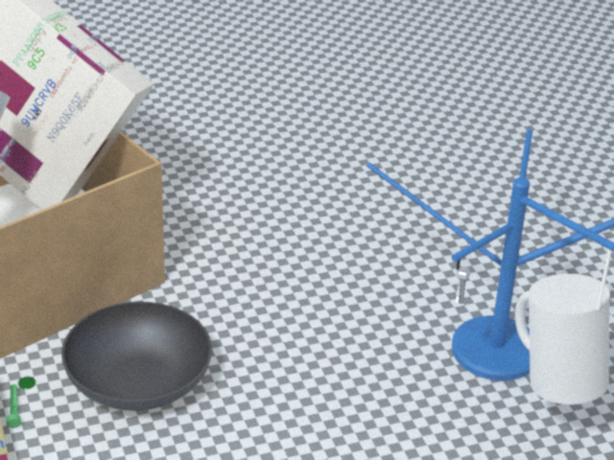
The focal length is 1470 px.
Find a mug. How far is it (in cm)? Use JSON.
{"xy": [566, 337], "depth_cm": 143.1}
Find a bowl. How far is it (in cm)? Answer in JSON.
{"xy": [136, 355], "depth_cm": 161.4}
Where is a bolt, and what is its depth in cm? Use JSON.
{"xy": [462, 276], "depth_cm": 149.5}
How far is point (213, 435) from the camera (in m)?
1.526
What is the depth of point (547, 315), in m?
1.430
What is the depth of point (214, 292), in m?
1.711
